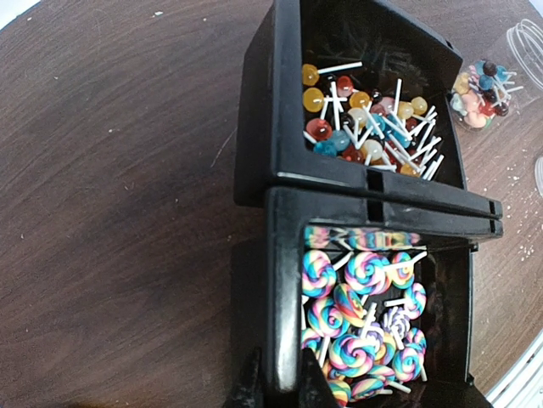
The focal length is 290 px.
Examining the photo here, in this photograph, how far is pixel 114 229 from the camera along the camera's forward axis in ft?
0.655

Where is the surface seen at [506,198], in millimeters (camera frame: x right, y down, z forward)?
(247, -15, 242)

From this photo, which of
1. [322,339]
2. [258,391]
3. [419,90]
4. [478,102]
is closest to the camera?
[258,391]

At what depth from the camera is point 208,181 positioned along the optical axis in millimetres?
213

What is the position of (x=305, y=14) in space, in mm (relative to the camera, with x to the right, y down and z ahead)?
(15, -110, 133)

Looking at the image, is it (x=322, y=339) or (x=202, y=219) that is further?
(x=202, y=219)

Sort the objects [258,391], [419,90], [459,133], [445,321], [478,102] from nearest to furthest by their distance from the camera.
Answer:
[258,391]
[445,321]
[419,90]
[478,102]
[459,133]

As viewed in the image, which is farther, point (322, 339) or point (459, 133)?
point (459, 133)

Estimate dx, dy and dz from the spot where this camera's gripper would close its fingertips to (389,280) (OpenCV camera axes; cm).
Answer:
(7.1, -0.9, 7.9)

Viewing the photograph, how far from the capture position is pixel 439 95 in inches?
7.57

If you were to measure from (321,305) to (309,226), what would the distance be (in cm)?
8.7

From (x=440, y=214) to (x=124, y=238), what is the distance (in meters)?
0.210

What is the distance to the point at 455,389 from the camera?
14.0 cm

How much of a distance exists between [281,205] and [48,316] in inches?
9.64

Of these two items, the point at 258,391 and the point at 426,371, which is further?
the point at 426,371

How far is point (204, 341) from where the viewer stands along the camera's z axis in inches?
7.66

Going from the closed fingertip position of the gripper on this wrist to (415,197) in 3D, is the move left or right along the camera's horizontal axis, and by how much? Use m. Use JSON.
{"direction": "right", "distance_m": 0.048}

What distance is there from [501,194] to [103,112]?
403 mm

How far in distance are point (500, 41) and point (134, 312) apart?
22.27 inches

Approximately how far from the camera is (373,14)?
0.429ft

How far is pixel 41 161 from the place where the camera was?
0.655ft

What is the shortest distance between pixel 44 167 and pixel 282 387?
10.55 inches

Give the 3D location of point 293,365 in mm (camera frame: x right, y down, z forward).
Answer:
(4, 41, 69)

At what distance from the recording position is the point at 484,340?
21.7cm

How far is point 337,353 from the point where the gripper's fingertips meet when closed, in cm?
6.3

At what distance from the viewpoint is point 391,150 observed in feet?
0.602

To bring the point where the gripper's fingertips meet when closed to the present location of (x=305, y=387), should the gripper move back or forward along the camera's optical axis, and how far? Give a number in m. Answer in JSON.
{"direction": "back", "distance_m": 0.026}
